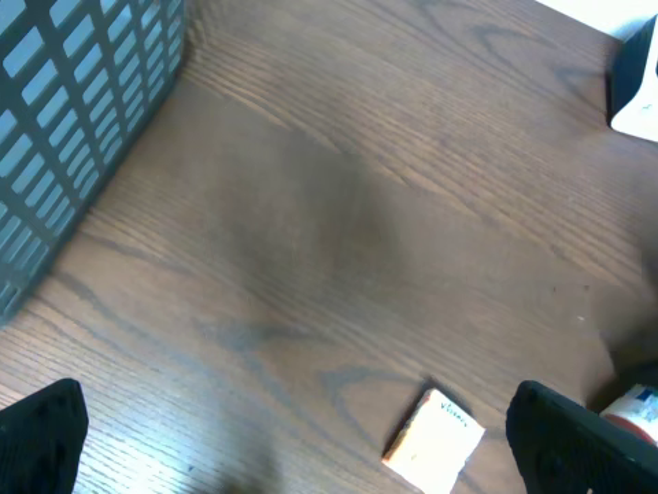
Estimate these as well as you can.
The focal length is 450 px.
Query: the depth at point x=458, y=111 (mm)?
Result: Around 517 millimetres.
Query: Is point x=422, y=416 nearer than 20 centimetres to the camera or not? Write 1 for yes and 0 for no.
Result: 0
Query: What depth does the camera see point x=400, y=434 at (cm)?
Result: Approximately 37.5 centimetres.
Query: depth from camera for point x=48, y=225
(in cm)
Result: Maybe 31.4 centimetres.
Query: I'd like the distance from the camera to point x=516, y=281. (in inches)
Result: Point x=516, y=281 sits about 18.3 inches away.
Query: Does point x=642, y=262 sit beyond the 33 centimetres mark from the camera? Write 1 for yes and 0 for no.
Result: 1
